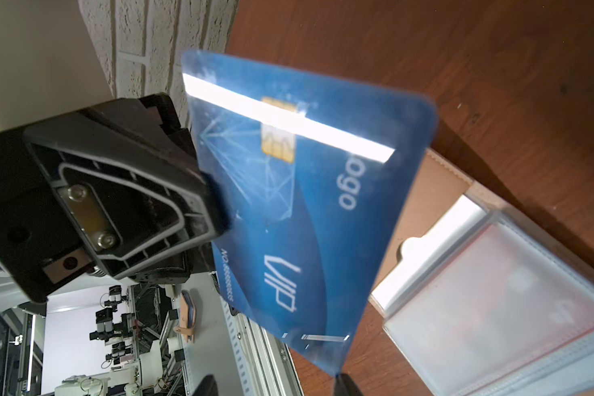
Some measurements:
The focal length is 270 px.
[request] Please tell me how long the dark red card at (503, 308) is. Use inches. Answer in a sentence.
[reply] The actual length of the dark red card at (503, 308) is close to 3.9 inches.
